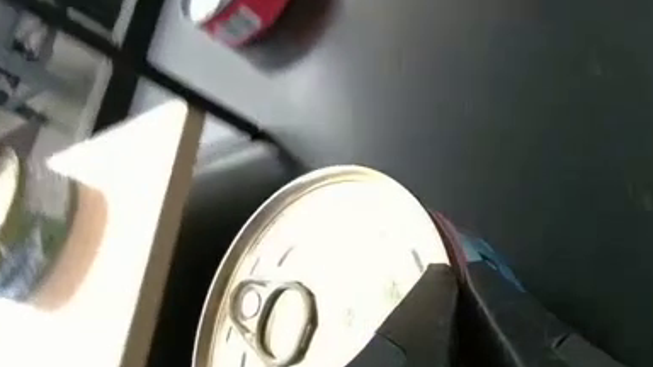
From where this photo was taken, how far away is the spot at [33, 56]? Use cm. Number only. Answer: 363.7
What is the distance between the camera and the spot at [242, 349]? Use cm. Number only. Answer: 14.8
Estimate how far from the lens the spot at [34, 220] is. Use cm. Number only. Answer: 32.9
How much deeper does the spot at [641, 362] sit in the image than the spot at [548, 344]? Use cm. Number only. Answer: 7.3
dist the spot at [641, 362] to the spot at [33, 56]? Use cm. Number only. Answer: 403.4
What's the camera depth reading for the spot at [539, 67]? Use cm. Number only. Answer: 20.2
